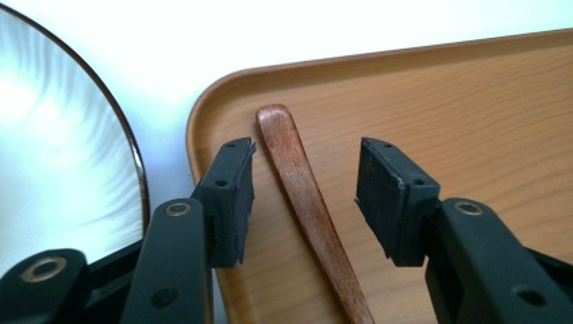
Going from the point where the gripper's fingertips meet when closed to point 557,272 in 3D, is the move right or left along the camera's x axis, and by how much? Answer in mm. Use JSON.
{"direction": "right", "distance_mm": 45}

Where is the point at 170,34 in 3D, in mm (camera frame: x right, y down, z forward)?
(-56, -62, 141)

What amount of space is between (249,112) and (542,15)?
10.22 inches

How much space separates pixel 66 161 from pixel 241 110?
69 mm

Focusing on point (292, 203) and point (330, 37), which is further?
point (330, 37)

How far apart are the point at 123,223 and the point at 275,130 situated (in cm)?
6.7

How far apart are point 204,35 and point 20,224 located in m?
0.108

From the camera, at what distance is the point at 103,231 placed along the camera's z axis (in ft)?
0.312

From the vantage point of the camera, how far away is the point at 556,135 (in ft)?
0.592

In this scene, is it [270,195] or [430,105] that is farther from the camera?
[430,105]

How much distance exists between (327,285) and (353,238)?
2.2 centimetres

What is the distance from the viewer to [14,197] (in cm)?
9.8

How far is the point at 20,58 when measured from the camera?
100 millimetres

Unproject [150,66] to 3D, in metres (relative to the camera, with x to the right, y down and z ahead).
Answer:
(-0.062, -0.043, 0.132)

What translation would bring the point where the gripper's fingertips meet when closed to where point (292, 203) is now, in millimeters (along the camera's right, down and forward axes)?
(-7, 15, 8)

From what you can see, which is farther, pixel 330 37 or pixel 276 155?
pixel 330 37

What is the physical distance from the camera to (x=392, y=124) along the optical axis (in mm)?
151

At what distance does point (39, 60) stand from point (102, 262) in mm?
80

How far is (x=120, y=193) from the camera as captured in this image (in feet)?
0.305

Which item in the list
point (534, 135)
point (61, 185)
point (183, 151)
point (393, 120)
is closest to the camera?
point (61, 185)

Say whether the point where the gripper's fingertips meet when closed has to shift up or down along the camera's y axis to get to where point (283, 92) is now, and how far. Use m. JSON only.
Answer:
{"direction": "up", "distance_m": 0.036}

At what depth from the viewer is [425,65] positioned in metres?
0.170

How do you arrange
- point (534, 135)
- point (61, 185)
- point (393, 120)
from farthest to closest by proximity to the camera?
1. point (534, 135)
2. point (393, 120)
3. point (61, 185)

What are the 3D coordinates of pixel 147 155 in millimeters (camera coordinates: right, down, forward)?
(-56, -3, 119)

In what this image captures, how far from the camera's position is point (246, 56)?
14.8 centimetres

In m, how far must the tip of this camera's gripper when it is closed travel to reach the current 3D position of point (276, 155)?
0.020

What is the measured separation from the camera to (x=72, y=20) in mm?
130
